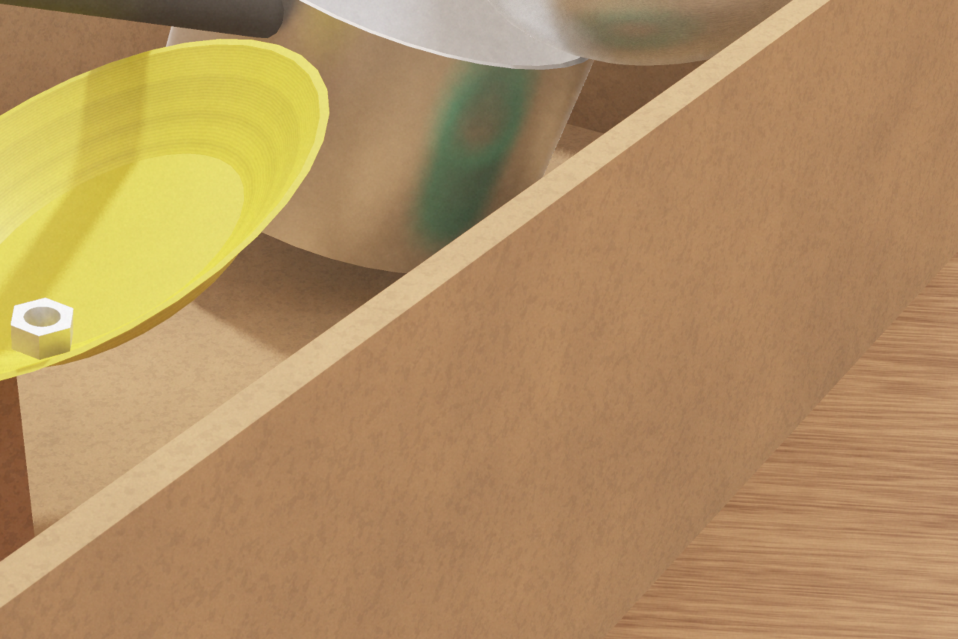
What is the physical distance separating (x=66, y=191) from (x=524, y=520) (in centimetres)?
21.0

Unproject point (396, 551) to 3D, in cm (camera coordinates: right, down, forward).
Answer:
(-2.0, 5.7, 50.1)

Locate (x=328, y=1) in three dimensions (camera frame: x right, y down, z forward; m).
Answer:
(-0.068, -0.143, 0.913)

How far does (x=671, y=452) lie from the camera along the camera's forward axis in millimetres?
645

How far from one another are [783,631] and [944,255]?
269 mm

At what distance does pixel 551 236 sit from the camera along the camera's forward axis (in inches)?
20.79

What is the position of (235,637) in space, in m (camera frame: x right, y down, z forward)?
(-0.054, 0.070, 0.447)

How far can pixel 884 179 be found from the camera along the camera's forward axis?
75.7 cm

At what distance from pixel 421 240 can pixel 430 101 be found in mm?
63

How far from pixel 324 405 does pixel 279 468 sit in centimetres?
1.9

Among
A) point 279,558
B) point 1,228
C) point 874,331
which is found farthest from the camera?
point 874,331

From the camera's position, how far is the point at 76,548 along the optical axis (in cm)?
38.9

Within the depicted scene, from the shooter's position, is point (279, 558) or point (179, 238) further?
point (179, 238)

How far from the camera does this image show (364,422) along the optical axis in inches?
18.49

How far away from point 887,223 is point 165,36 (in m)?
0.393

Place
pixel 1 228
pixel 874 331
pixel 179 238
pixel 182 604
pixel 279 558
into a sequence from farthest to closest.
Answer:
pixel 874 331 → pixel 1 228 → pixel 179 238 → pixel 279 558 → pixel 182 604

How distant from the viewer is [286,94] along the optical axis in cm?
63.7

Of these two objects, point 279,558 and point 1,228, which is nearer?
point 279,558

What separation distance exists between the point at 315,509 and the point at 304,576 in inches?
0.65

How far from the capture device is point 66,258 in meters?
0.638

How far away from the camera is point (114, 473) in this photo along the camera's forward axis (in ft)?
2.329

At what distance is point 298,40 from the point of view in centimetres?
75.9

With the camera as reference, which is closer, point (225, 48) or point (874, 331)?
point (225, 48)
